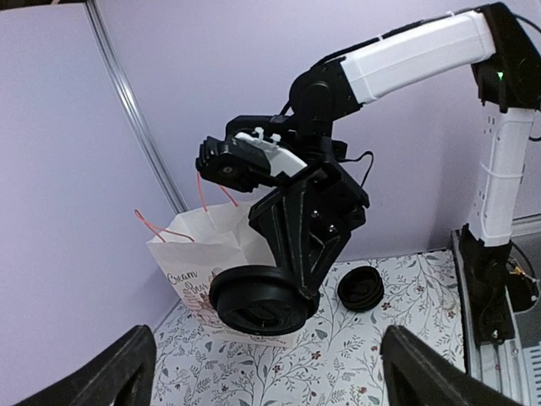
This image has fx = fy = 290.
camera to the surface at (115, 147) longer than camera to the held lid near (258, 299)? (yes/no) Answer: Yes.
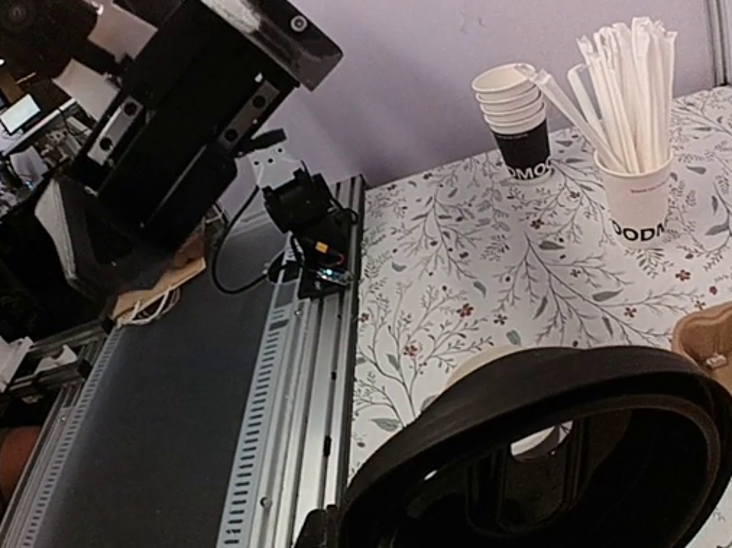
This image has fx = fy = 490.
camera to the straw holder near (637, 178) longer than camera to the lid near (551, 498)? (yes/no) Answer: Yes.
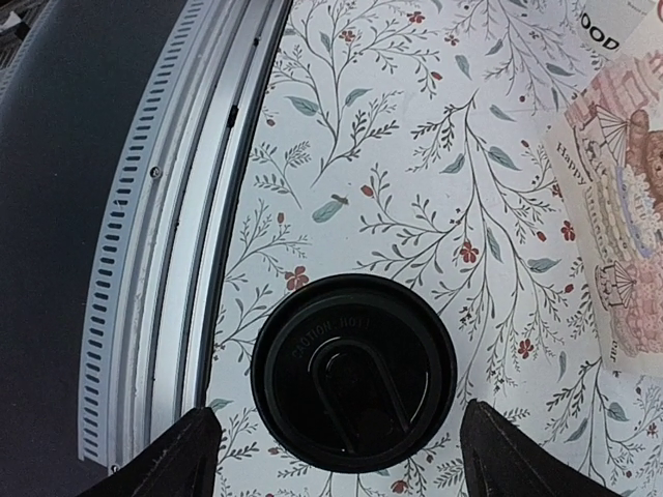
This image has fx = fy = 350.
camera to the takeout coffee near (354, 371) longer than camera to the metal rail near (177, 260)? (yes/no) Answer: No.
